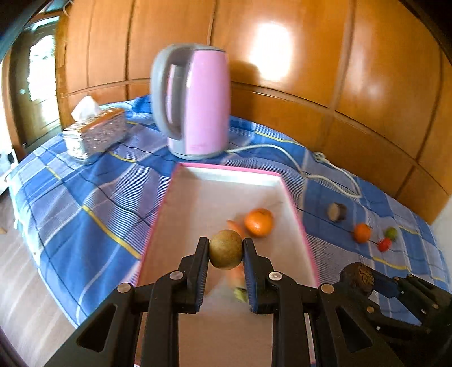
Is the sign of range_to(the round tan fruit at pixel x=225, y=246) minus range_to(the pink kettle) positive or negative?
Negative.
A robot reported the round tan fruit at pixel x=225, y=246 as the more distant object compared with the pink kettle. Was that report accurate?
No.
